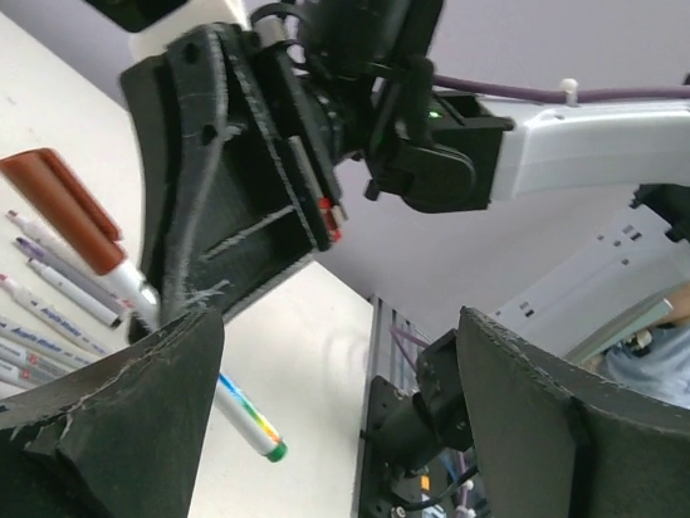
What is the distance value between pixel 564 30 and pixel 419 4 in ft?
1.482

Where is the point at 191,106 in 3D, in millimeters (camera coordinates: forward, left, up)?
(184, 58, 58)

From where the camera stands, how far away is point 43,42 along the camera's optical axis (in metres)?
0.686

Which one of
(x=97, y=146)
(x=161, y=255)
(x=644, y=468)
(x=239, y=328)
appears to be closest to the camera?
(x=644, y=468)

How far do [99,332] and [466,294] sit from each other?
565mm

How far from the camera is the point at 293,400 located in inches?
18.73

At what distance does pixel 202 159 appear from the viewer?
0.178 meters

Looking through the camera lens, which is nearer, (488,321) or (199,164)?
(488,321)

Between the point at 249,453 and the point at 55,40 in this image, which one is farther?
the point at 55,40

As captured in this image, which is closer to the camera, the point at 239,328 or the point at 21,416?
the point at 21,416

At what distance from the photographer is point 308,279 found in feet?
2.225

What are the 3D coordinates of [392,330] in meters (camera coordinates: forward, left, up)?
(0.745, -0.072, -0.107)

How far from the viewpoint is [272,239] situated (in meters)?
0.206

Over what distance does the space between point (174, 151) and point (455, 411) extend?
34.7 centimetres

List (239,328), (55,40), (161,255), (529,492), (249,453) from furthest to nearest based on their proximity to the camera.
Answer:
(55,40), (239,328), (249,453), (161,255), (529,492)

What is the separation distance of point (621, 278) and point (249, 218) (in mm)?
325

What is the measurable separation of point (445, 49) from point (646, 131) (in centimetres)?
36.7

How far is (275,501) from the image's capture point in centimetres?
37.7

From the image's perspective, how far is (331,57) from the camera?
0.829ft

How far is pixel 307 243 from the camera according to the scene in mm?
208

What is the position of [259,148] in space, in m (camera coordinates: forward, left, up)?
(0.197, 0.034, 0.044)

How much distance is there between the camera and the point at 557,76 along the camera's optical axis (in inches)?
24.76

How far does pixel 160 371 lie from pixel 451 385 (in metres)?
0.381
